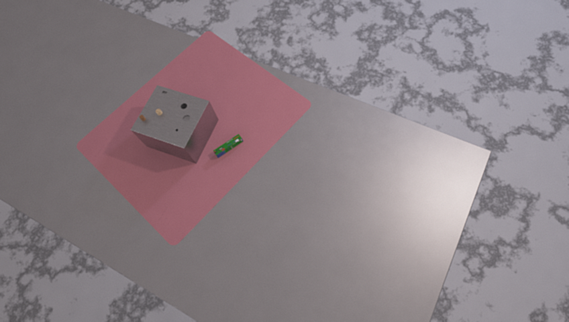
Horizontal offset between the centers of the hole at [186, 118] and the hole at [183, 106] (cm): 3.0
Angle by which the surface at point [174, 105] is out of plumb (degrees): 90
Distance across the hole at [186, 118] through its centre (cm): 1.5
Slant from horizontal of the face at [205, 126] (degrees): 90
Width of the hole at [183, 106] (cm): 1.4
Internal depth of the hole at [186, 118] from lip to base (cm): 0.4
